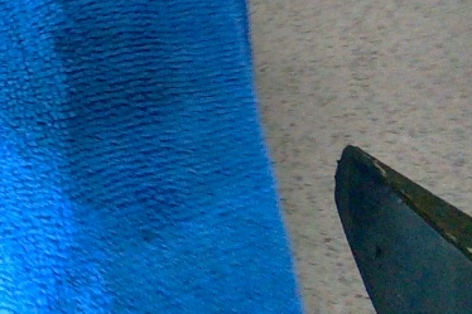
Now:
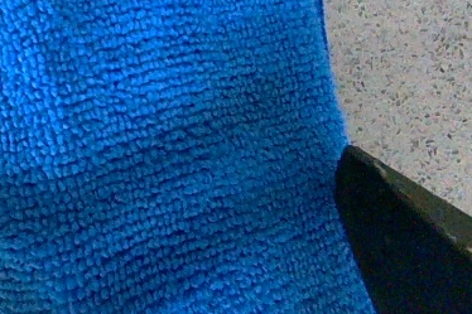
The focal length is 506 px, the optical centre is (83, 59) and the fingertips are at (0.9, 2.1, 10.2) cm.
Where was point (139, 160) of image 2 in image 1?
[112, 112]
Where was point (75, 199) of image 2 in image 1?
[71, 133]
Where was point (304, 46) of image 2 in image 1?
[230, 44]
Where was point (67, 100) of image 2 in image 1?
[68, 69]
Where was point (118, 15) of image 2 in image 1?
[102, 16]
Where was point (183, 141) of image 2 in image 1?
[143, 102]
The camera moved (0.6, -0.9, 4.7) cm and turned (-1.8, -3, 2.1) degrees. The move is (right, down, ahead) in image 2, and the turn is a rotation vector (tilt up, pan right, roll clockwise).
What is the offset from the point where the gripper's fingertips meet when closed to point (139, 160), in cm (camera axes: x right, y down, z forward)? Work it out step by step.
In image 1: (112, 112)
Lens distortion: small
Corrected for the turn = (112, 112) rotated by (1.8, 3, -2.1) degrees = (140, 95)
Parallax in y = 95 - 160 = -65 px
Pixels from centre = 95 - 59 = 36 px
Depth = (focal length · move down - pixels from centre · move ahead) / parallax = (506 · (-0.9) - 36 · 4.7) / (-65) = (-455.4 - 169.2) / (-65) = -624.6 / (-65) = 9.6 cm
Right of the camera = (x - centre x) · depth / focal length = (139 - 83) · 9.6 / 506 = 1.1 cm
Down from the camera = (y - centre y) · depth / focal length = (160 - 59) · 9.6 / 506 = 1.9 cm
From the fingertips = (right, down, depth) - fingertips = (1.1, 1.9, 9.6) - (0.9, 2.1, 10.2) = (0.2, -0.2, -0.6) cm
Between the fingers? yes
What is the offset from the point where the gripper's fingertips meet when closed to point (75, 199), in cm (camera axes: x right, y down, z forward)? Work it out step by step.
In image 1: (71, 133)
Lens distortion: small
Corrected for the turn = (71, 133) rotated by (1.8, 3, -2.1) degrees = (100, 117)
Parallax in y = 117 - 199 = -82 px
Pixels from centre = 117 - 59 = 58 px
Depth = (focal length · move down - pixels from centre · move ahead) / parallax = (506 · (-0.9) - 58 · 4.7) / (-82) = (-455.4 - 272.6) / (-82) = -728 / (-82) = 8.9 cm
Right of the camera = (x - centre x) · depth / focal length = (75 - 83) · 8.9 / 506 = -0.1 cm
Down from the camera = (y - centre y) · depth / focal length = (199 - 59) · 8.9 / 506 = 2.5 cm
From the fingertips = (right, down, depth) - fingertips = (-0.1, 2.5, 8.9) - (0.9, 2.1, 10.2) = (-1.0, 0.4, -1.3) cm
Between the fingers? yes
